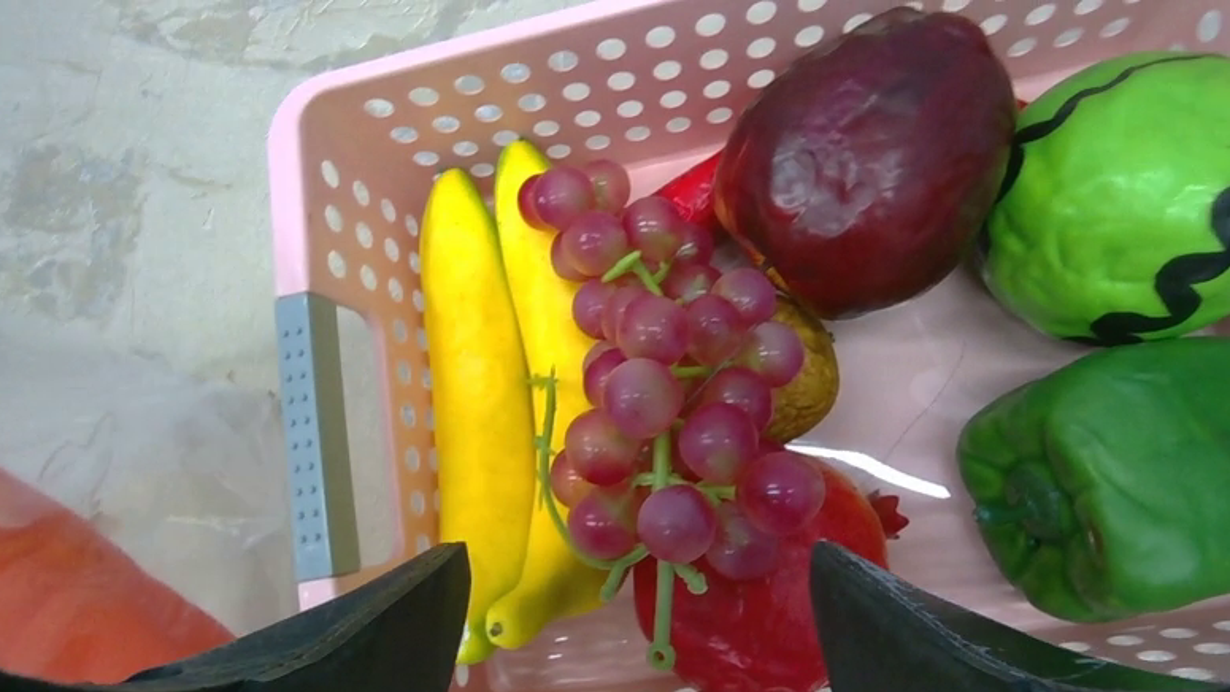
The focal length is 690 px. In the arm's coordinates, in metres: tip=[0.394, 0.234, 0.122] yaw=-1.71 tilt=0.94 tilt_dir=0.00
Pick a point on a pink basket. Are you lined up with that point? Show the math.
Pink basket: at (621, 80)
Going straight down, the gripper lands at: (642, 557)
Offset right in the picture ≈ -0.012 m
Offset up in the picture ≈ 0.146 m
Picture right, in the arm's axes = (cos(yaw), sin(yaw)) = (cos(-1.71), sin(-1.71)) = (-0.139, -0.990)
Picture up, in the arm's axes = (-sin(yaw), cos(yaw)) = (0.990, -0.139)
Move = offset right × picture right + offset up × picture up = -0.012 × (-0.139, -0.990) + 0.146 × (0.990, -0.139) = (0.146, -0.008) m
New position = tip + move = (0.394, 0.234) + (0.146, -0.008) = (0.540, 0.226) m
Length of the move = √(0.146² + (-0.008)²) = 0.146 m
Lined up (within 0.02 m)? 0.146 ≥ 0.02, so no
